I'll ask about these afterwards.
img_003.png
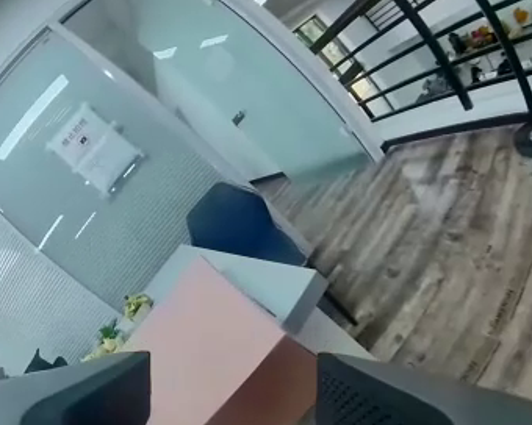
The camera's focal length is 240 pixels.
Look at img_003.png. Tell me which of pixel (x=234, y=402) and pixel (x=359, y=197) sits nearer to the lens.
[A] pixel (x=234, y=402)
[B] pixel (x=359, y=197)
A
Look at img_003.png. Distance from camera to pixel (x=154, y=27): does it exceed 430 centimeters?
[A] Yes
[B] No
B
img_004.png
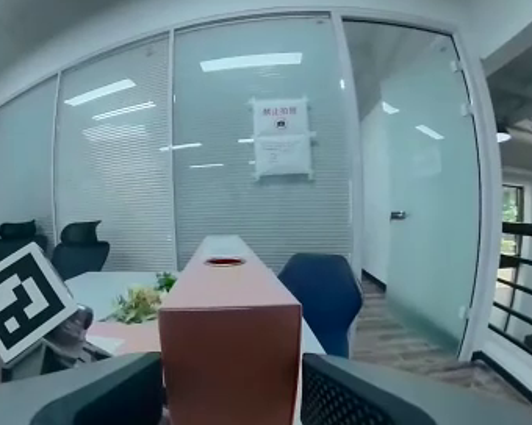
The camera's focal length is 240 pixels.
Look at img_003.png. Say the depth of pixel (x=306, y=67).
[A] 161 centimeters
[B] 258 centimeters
A
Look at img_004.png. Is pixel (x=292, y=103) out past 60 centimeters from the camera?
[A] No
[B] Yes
B
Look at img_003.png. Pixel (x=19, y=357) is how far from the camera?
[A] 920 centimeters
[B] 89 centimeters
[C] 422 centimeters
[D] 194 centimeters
B
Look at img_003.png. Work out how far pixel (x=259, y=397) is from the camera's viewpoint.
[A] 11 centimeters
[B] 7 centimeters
A
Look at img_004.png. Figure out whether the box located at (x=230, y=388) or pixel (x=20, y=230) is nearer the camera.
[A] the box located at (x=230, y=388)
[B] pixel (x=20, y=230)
A
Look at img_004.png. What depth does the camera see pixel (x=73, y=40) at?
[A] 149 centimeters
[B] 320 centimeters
A
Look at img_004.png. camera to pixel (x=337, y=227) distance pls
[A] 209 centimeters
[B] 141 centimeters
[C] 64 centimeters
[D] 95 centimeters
B
